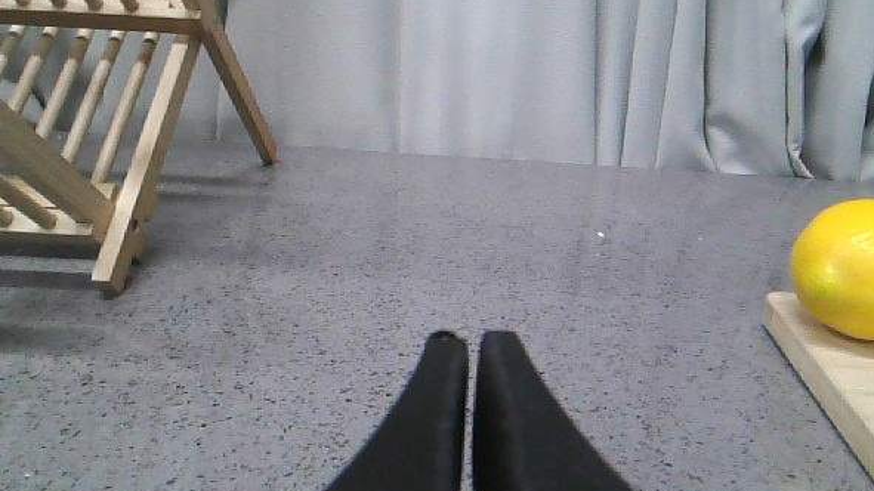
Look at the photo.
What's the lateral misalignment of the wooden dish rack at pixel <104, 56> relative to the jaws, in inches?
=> left: 9.2
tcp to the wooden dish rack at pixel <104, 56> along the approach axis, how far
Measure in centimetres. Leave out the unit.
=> 38.1
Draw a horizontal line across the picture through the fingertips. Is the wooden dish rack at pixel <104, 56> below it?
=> no
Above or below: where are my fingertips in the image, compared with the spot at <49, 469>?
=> above
